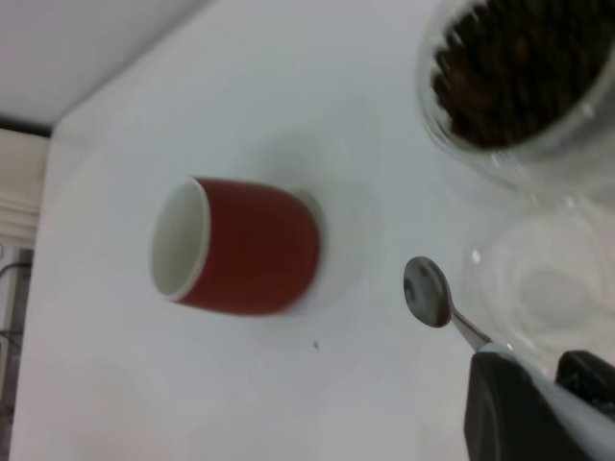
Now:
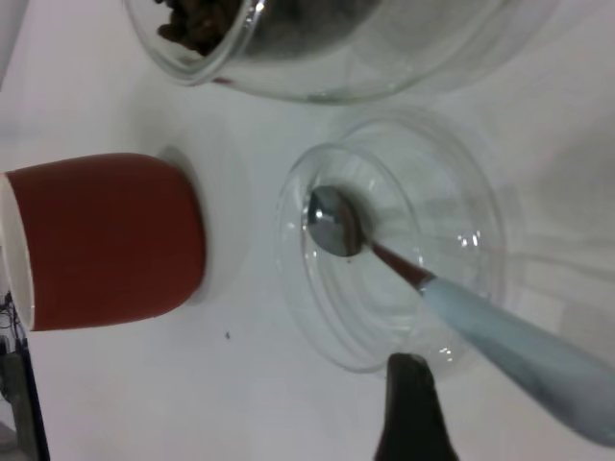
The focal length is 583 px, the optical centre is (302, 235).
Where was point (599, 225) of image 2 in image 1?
out of view
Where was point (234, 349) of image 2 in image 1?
[320, 357]
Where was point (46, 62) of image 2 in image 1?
[170, 92]
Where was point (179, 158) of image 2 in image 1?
[309, 201]
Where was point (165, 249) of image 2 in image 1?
[293, 265]
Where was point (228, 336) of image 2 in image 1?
[315, 345]
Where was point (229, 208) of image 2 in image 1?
[351, 248]
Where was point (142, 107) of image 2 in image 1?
[280, 154]
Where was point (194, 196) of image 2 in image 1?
[316, 232]
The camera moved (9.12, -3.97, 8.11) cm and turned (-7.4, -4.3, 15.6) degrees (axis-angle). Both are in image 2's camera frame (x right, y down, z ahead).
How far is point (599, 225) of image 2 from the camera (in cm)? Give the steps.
Match in image 1: out of view, so can't triangulate
Depth by eye ≈ 14.2 cm
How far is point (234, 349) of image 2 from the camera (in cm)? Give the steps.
Match in image 1: (320, 357)
Lens distortion: small
Corrected for the turn = (320, 357) rotated by (7.4, 4.3, -15.6) degrees = (385, 266)
Disparity in x = 385 - 234 = 151 px
Pixels from centre = 385 - 302 = 83 px
Depth = (focal length * move right - pixels from centre * move ahead) / disparity = (583 * 9.12 - 83 * 8.11) / 151 = (5316.96 - 673.13) / 151 = 4643.83 / 151 = 30.8 cm
